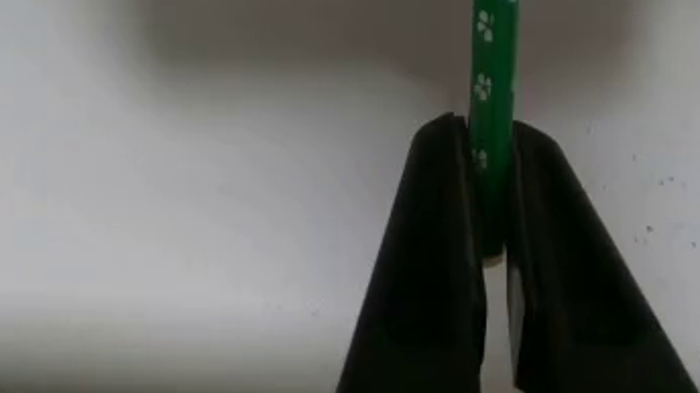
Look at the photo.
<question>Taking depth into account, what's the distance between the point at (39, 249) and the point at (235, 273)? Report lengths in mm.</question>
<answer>Estimated: 44 mm.</answer>
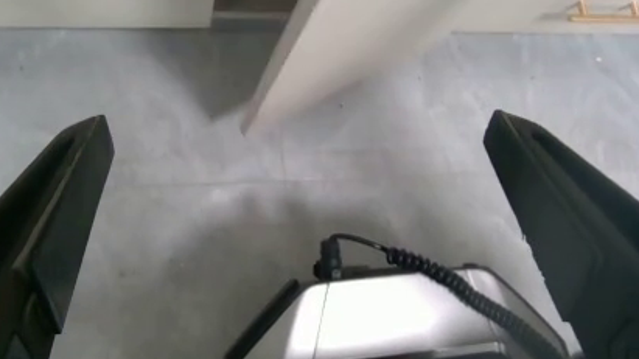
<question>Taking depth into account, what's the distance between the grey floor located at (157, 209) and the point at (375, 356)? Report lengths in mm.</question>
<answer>Estimated: 383 mm.</answer>
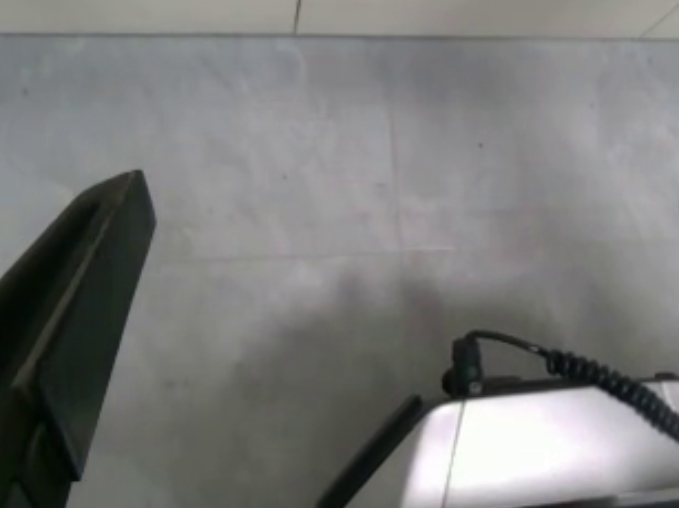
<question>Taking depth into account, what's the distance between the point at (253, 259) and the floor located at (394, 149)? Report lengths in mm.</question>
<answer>Estimated: 208 mm.</answer>
